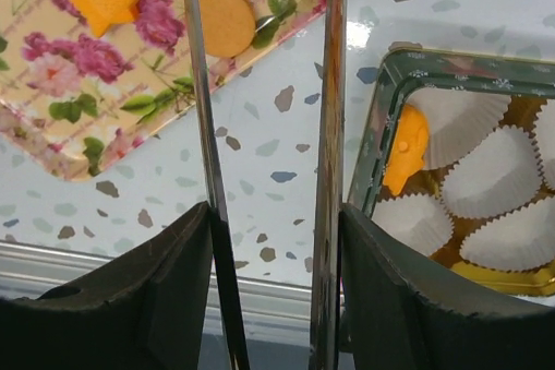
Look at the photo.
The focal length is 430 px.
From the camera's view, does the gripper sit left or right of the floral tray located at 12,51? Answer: Right
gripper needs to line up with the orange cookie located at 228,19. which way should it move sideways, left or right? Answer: Left
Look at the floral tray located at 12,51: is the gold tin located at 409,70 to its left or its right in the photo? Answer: Right
